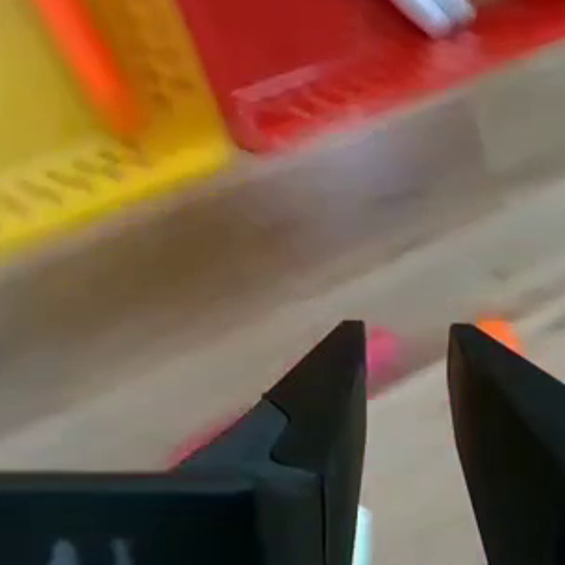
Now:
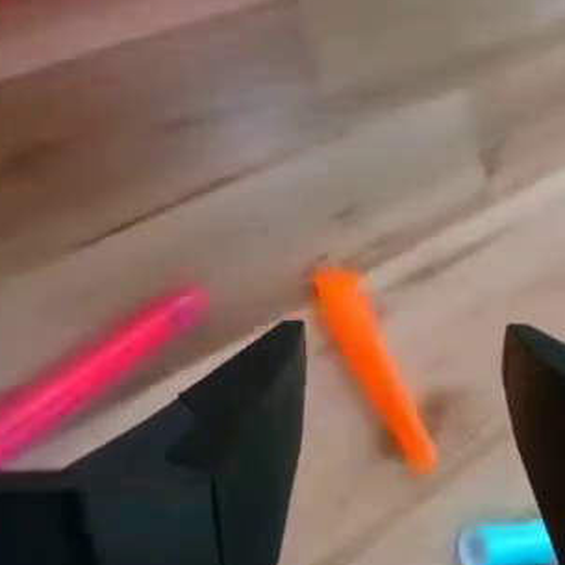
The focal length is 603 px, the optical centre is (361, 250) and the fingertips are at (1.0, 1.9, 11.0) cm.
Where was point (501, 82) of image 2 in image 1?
out of view
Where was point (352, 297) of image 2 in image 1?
[508, 339]
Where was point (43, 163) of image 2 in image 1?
[279, 237]
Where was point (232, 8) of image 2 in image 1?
[426, 110]
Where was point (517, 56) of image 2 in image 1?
out of view
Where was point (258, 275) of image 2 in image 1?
[435, 320]
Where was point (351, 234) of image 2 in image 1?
[508, 287]
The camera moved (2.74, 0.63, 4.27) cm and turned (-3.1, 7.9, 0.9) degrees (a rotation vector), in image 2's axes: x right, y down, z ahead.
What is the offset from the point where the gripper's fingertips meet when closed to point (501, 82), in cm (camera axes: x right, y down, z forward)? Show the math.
Same point in image 1: out of view, so can't triangulate
Depth by eye ≈ 21.4 cm
Right of the camera = (x − centre x) × depth / focal length = (501 − 361) × 21.4 / 603 = 5.0 cm
Down from the camera = (y − centre y) × depth / focal length = (82 − 250) × 21.4 / 603 = -6.0 cm
From the fingertips = (right, down, depth) − fingertips = (5.0, -6.0, 21.4) − (1.0, 1.9, 11.0) = (4.0, -7.9, 10.4) cm
Would the fingertips close on that exact spot? no
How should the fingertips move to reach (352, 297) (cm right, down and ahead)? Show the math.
Same point in image 1: (508, 339)
Lens distortion: small
With the camera's turn undone = (508, 339) rotated by (3.1, -7.9, -0.9) degrees = (423, 303)
Disparity in x = 423 − 352 = 71 px
Pixels from centre = 423 − 361 = 62 px
Depth = (focal length × move right − pixels from centre × move ahead) / disparity = (603 × 2.74 − 62 × 4.27) / 71 = (1652.22 − 264.74) / 71 = 1387.48 / 71 = 19.5 cm
Right of the camera = (x − centre x) × depth / focal length = (352 − 361) × 19.5 / 603 = -0.3 cm
Down from the camera = (y − centre y) × depth / focal length = (297 − 250) × 19.5 / 603 = 1.5 cm
From the fingertips = (right, down, depth) − fingertips = (-0.3, 1.5, 19.5) − (1.0, 1.9, 11.0) = (-1.3, -0.4, 8.5) cm
Would the fingertips close on that exact spot? no
